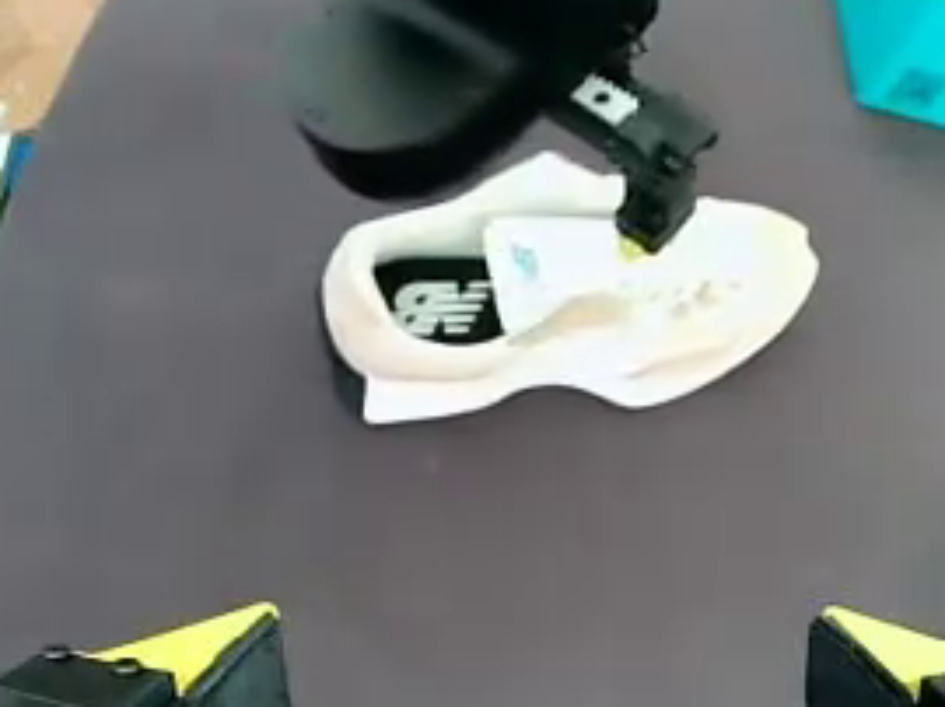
Question: I want to know how far the tongue is from the camera. Give it in cm. Format: JSON
Answer: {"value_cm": 37.1}

Question: Report the depth value at the shoe at pixel [596, 323]. Give it in cm. Format: JSON
Answer: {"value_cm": 37.3}

Question: Quick check: the tongue wider than 9.9cm? Format: JSON
Answer: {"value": false}

Question: How distant is the insole at pixel [435, 295] from the shoe at pixel [596, 323]? Give it in cm. Format: JSON
Answer: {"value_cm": 9.2}

